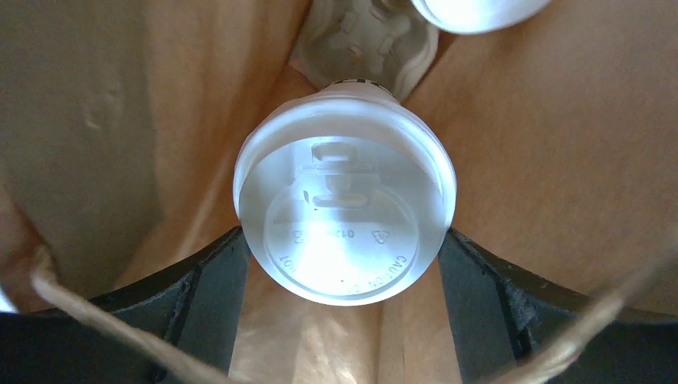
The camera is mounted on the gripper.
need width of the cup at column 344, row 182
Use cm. 8.0cm
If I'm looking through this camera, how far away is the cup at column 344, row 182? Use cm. 11.3cm
